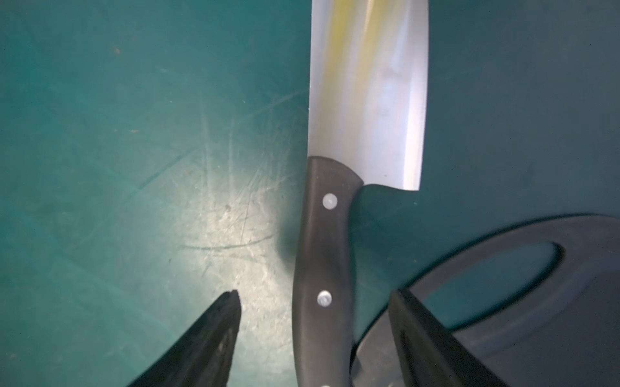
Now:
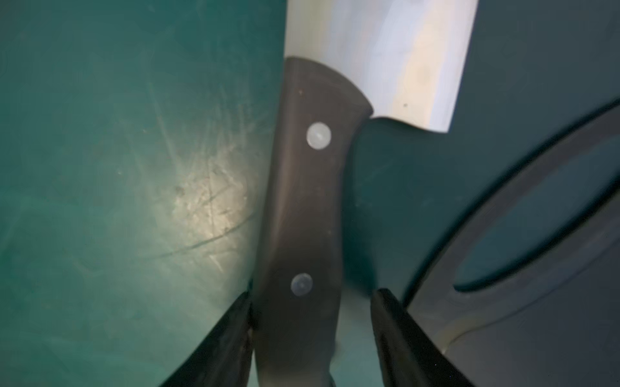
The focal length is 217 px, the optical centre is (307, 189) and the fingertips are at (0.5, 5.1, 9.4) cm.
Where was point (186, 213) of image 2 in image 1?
[228, 223]
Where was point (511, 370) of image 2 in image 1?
out of view
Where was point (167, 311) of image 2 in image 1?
[193, 289]
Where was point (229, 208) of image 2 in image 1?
[255, 227]
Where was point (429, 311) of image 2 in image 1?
[383, 345]
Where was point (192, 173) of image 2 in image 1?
[239, 198]
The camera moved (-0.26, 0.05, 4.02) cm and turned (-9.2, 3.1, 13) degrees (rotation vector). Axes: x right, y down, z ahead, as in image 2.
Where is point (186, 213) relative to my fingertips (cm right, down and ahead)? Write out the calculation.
Same point in image 1: (228, 223)
Lens distortion: small
Corrected for the turn = (228, 223) rotated by (9.2, -3.1, -13) degrees = (222, 207)
Parallax in x = 222 - 186 = 36 px
Pixels from centre = 222 - 307 = -85 px
Depth = (focal length * move right - pixels from centre * move ahead) / parallax = (217 * (-0.26) - (-85) * 4.02) / 36 = (-56.42 - (-341.7)) / 36 = 285.28 / 36 = 7.9 cm
Right of the camera = (x - centre x) * depth / focal length = (186 - 307) * 7.9 / 217 = -4.4 cm
Down from the camera = (y - centre y) * depth / focal length = (213 - 189) * 7.9 / 217 = 0.9 cm
From the fingertips = (right, down, depth) - fingertips = (-4.4, 0.9, 7.9) - (0.5, 5.1, 9.4) = (-4.9, -4.2, -1.5) cm
Between the fingers? no
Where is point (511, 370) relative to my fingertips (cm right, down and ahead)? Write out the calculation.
Same point in image 1: out of view, so can't triangulate
Depth ~ 11.1 cm
Right of the camera ~ 10.4 cm
Down from the camera ~ 8.6 cm
From the fingertips = (right, down, depth) - fingertips = (10.4, 8.6, 11.1) - (0.5, 5.1, 9.4) = (9.9, 3.5, 1.7) cm
Between the fingers? no
